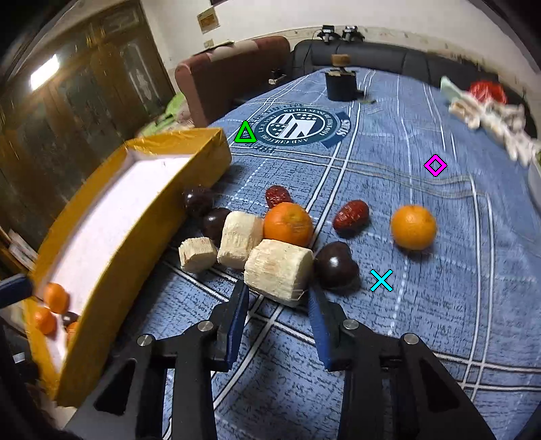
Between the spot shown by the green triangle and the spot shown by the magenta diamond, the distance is 25.4 cm.
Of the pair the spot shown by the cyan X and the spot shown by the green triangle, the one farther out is the spot shown by the green triangle.
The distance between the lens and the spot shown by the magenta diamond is 15.8 cm.
